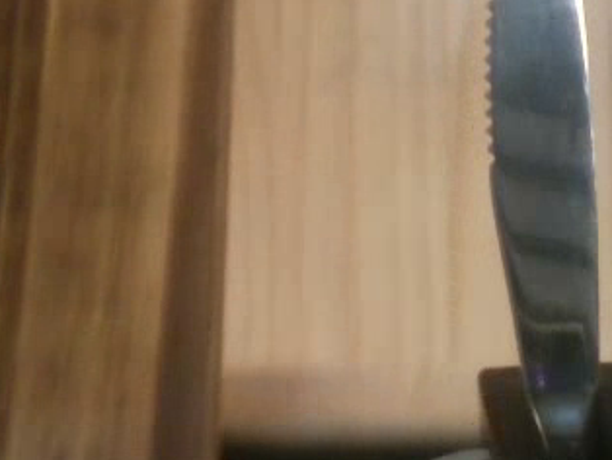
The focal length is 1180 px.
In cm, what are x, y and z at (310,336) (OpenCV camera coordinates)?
(0.2, 3.8, 41.8)

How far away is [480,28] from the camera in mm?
452

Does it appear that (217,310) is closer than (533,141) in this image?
No

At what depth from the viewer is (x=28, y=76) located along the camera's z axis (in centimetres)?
32.3

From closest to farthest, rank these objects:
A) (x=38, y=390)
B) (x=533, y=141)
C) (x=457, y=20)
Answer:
(x=533, y=141), (x=38, y=390), (x=457, y=20)

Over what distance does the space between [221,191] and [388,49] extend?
15.7 cm

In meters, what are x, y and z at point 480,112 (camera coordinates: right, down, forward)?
(0.066, -0.044, 0.441)

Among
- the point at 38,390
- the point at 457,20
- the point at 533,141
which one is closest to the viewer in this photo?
the point at 533,141

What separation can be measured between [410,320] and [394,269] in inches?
0.77

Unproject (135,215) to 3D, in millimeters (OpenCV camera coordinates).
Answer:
(-44, -4, 309)

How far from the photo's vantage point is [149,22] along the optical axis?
1.077ft

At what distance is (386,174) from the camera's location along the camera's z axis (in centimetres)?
43.5

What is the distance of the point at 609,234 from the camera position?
426 millimetres

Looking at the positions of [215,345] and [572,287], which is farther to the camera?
[215,345]

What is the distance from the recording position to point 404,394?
1.016 ft

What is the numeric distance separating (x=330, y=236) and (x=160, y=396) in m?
0.147

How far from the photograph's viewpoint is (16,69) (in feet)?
1.063

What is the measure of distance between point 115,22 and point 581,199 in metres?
0.197

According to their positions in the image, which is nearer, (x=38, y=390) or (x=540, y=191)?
(x=540, y=191)

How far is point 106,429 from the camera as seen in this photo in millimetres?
292

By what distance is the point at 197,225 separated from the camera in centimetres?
30.9

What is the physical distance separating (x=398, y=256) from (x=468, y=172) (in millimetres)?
42

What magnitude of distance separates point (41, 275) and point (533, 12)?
7.18 inches
